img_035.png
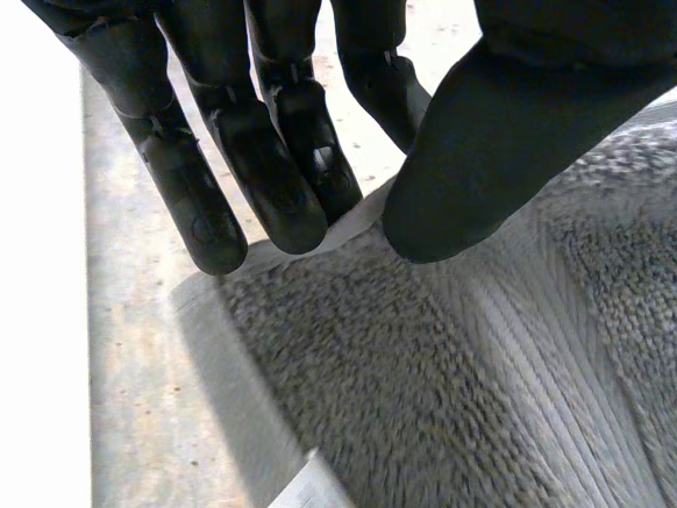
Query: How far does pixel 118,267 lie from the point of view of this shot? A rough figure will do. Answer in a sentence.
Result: It's roughly 64 centimetres from the lens.
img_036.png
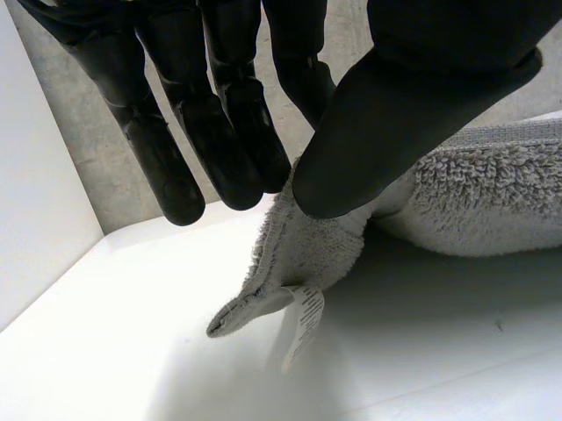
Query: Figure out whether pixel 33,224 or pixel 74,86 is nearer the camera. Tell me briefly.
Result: Closer: pixel 33,224
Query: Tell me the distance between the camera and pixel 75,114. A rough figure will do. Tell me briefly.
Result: Approximately 60 centimetres.
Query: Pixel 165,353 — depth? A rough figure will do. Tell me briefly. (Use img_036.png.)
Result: Close to 28 centimetres.
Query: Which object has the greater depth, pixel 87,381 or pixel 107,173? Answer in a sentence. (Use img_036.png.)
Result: Pixel 107,173 is further away.
